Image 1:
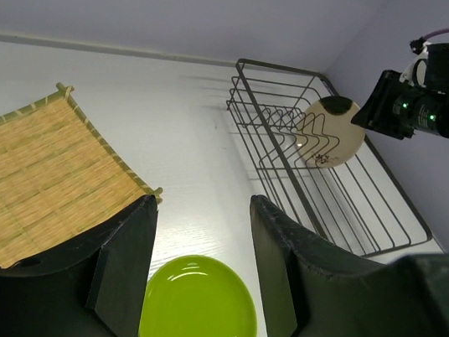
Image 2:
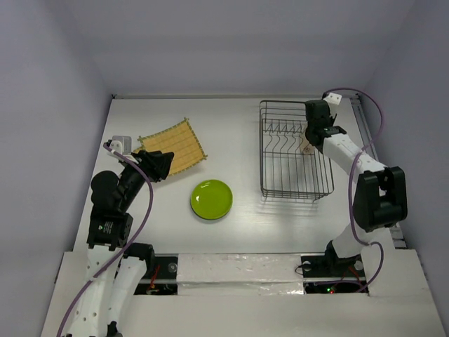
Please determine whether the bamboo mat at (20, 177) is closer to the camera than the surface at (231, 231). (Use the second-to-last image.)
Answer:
yes
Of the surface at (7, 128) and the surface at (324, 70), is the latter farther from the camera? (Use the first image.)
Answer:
yes
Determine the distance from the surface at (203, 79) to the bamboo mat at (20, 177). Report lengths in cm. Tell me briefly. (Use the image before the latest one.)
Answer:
My estimate is 44.2 cm.
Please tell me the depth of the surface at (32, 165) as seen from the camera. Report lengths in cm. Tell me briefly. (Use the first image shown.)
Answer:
Its depth is about 39.1 cm.
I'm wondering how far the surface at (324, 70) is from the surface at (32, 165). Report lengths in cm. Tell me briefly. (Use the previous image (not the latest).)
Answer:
89.5 cm
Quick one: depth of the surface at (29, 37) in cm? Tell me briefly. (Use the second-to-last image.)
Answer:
It's 57.3 cm away.
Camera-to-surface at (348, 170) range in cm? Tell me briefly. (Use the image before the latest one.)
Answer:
76.3 cm or so.
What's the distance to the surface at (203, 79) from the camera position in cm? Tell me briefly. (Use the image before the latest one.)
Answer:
It's 71.7 cm away.
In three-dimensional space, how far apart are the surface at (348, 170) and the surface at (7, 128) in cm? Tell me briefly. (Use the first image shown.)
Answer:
roughly 66.7 cm
